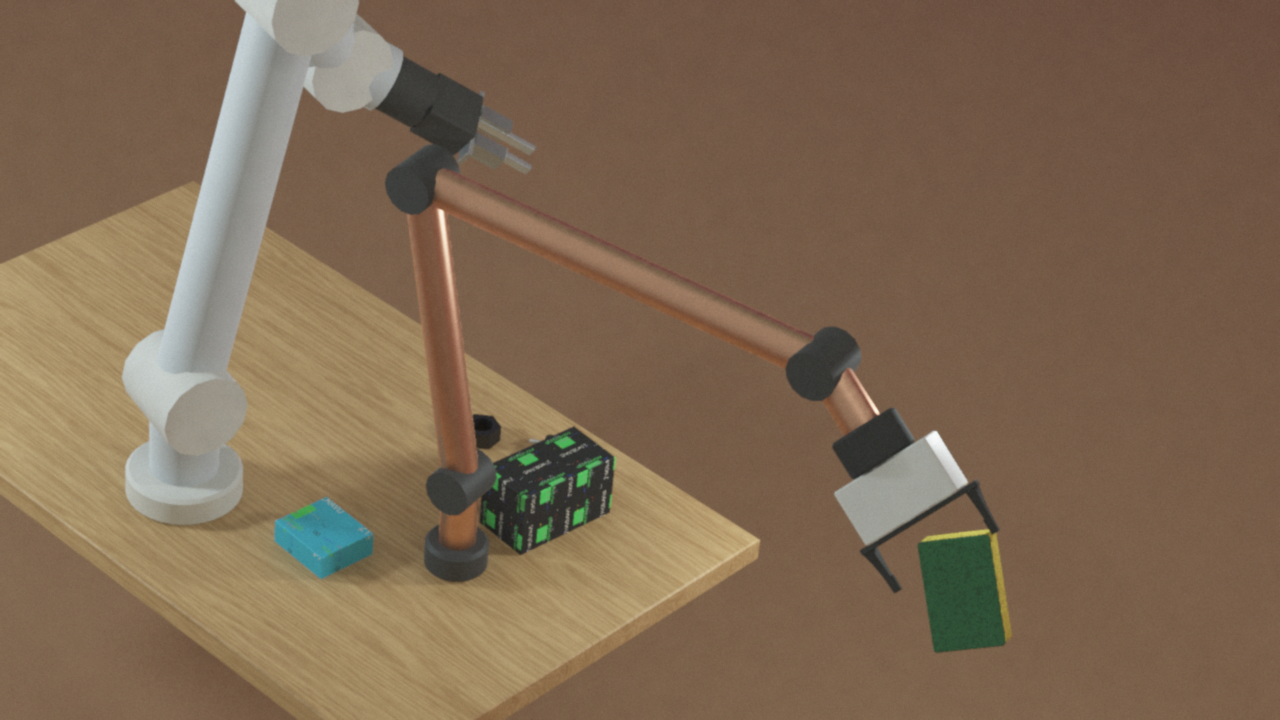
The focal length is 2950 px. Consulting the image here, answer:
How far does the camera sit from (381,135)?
5.135 metres

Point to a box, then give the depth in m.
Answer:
(548, 490), 3.194 m

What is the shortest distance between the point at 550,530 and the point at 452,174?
1.578 feet

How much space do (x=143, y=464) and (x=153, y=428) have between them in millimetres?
69

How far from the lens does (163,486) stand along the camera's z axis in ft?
10.513

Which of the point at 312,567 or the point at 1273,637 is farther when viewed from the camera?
the point at 1273,637

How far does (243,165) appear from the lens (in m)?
3.018

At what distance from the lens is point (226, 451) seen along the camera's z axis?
3265 mm

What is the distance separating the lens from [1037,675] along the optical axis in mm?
4111

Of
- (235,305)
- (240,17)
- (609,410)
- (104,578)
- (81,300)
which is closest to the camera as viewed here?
(235,305)

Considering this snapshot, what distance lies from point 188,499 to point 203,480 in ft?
0.109

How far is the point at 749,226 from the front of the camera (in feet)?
16.405

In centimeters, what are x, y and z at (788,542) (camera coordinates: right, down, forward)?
(21.6, 26.6, 430.5)

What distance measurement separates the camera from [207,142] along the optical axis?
5064 mm

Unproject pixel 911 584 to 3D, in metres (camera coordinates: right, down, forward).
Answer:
(0.391, 0.323, 4.251)

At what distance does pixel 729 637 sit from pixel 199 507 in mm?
1125

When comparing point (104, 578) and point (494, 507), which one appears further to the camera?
point (104, 578)

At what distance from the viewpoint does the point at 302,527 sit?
317.7 cm
